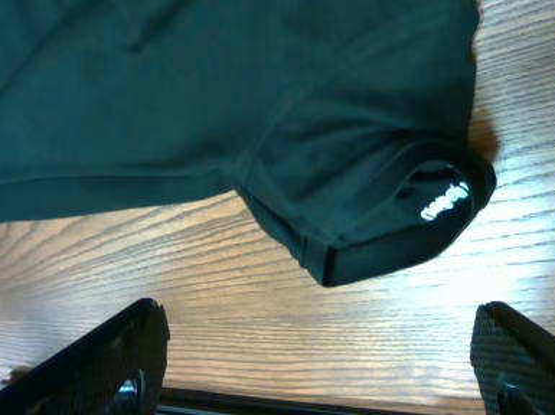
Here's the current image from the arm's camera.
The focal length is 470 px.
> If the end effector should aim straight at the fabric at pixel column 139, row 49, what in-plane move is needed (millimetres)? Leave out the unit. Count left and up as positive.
110, 11
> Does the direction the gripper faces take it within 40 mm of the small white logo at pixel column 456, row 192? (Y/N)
N
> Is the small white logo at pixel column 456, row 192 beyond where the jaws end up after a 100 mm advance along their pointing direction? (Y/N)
Y
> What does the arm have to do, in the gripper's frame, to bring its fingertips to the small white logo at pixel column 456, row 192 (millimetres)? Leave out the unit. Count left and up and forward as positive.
-69, -46, 137
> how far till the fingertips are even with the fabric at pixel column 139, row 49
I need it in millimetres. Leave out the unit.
211
